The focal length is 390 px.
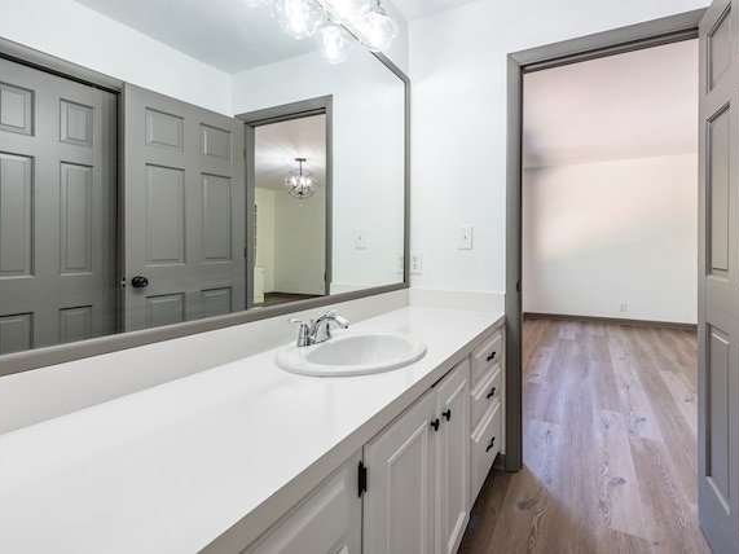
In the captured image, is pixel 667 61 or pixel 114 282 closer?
pixel 114 282

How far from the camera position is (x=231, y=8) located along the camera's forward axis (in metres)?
1.19

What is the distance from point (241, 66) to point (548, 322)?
217 inches

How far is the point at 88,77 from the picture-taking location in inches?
33.4

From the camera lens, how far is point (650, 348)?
4132 millimetres

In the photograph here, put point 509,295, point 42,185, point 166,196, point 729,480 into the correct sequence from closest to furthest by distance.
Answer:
1. point 42,185
2. point 166,196
3. point 729,480
4. point 509,295

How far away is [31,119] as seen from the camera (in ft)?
2.51

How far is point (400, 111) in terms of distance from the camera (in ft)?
6.78

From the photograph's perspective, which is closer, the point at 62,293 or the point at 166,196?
the point at 62,293

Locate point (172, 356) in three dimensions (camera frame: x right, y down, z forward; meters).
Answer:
(-0.47, 0.19, 0.96)

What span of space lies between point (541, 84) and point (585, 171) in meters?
3.00

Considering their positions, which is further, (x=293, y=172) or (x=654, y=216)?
(x=654, y=216)

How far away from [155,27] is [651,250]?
594 cm

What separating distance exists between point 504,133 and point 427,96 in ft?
1.55

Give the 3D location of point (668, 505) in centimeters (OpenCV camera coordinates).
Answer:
(126, 96, 162)

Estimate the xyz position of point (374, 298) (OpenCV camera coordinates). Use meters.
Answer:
(0.03, 0.10, 1.82)

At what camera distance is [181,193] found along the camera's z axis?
1.06 metres

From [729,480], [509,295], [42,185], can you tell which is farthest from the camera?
[509,295]

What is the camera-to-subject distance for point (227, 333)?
110 cm

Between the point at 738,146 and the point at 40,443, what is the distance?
1.81m

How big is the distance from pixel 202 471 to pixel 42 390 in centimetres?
42

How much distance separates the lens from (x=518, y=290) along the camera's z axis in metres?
1.86

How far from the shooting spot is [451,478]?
1.19 meters
